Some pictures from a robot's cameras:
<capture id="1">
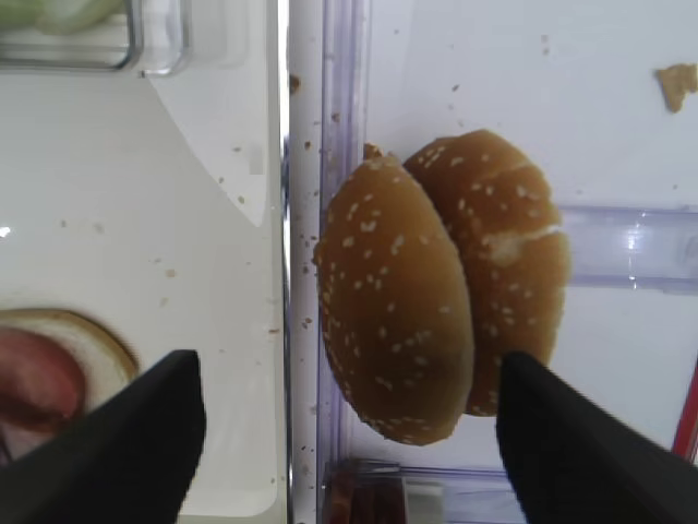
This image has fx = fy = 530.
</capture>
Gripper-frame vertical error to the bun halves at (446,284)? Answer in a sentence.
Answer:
That's 0.018 m up, gripper frame.
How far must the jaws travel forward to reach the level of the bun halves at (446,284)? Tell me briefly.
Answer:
0.019 m.
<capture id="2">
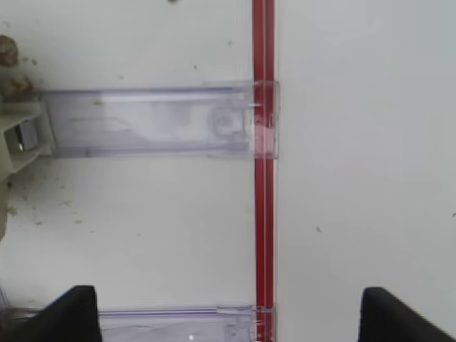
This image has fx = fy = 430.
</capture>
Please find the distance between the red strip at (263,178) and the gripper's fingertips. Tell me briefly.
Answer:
Something like 0.123 m.
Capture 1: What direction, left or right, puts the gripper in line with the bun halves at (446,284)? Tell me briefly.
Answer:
Right, as far as I can tell.
